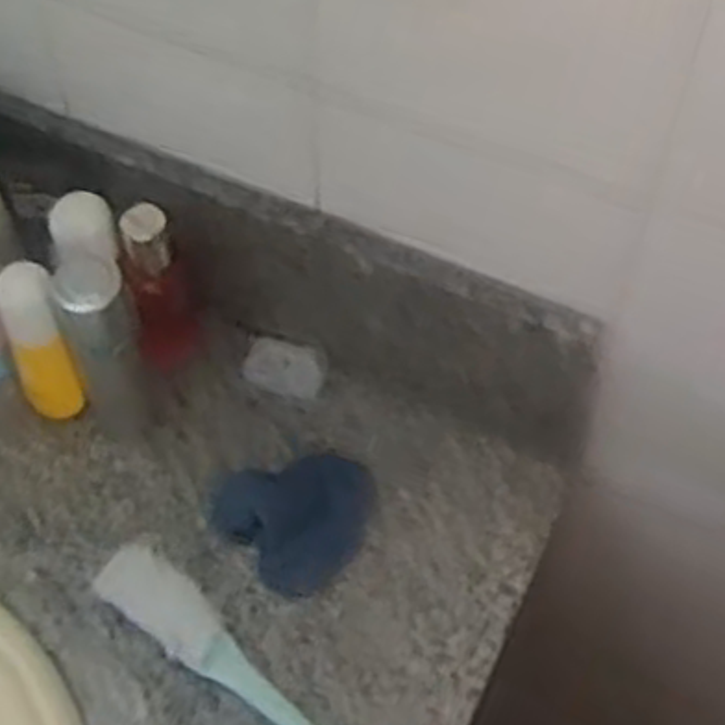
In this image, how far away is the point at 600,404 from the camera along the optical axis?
0.84 metres

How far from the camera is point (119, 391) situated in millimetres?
932

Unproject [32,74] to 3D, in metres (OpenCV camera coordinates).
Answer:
(-0.234, -0.203, 0.871)

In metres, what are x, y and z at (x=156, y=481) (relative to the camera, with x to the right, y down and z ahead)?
(-0.146, 0.082, 0.907)

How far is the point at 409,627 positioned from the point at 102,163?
36.8 centimetres

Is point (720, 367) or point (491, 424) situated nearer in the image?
point (720, 367)

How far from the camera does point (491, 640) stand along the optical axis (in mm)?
844

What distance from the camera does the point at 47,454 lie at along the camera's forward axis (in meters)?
0.92

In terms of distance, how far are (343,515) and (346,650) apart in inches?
3.49

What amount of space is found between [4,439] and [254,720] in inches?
10.91

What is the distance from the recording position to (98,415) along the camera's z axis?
932 millimetres

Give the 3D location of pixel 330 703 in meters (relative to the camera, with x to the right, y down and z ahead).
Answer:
(-0.022, 0.207, 0.821)

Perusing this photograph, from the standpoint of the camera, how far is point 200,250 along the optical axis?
2.888 feet

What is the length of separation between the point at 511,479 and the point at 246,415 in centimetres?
19.9

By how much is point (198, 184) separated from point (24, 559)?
28.0 cm

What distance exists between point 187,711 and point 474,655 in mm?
182

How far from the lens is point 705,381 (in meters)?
0.78

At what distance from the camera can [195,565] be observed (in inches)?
34.02

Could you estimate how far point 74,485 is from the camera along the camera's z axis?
90.6 centimetres
